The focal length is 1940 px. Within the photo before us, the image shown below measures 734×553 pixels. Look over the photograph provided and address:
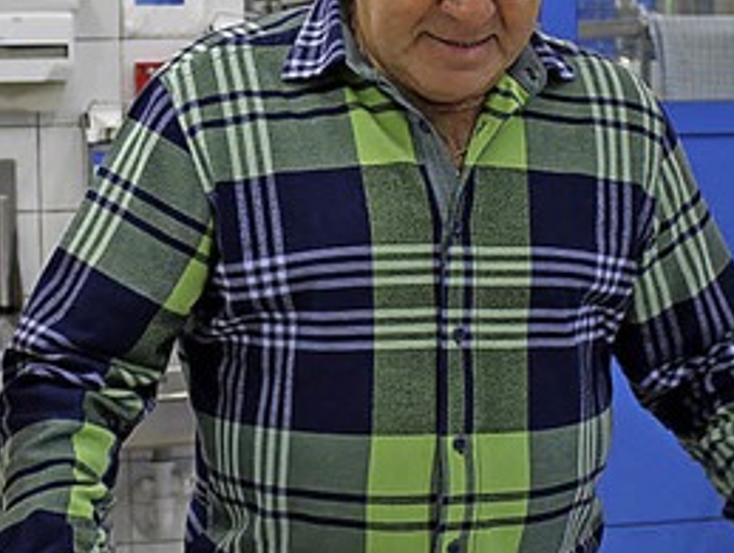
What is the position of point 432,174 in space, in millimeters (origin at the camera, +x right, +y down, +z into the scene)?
(55, -86, 1630)

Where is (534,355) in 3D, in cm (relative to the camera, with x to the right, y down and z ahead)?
(14, 7, 164)

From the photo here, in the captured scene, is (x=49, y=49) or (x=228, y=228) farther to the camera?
(x=49, y=49)

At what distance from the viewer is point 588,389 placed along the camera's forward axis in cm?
169

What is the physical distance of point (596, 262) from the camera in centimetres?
167

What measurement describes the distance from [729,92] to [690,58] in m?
0.12

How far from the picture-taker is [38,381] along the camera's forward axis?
5.02ft

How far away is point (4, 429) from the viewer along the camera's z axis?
5.05ft

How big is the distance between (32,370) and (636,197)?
549 mm

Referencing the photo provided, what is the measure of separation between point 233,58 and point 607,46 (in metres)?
2.76

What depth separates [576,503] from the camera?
66.6 inches

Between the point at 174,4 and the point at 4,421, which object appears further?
the point at 174,4

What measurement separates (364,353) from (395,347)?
0.03 meters

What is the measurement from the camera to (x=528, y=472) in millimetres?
1635

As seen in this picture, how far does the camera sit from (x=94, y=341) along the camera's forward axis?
1548 mm

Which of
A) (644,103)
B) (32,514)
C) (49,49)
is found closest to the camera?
(32,514)

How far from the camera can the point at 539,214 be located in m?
1.65

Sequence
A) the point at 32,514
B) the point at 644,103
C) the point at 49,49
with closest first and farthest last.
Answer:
1. the point at 32,514
2. the point at 644,103
3. the point at 49,49

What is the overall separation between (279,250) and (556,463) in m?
0.30

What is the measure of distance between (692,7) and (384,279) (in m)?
2.89

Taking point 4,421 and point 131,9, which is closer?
point 4,421

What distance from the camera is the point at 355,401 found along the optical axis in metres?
1.60

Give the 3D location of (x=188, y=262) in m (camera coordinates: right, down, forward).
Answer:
(-0.15, -0.01, 1.58)
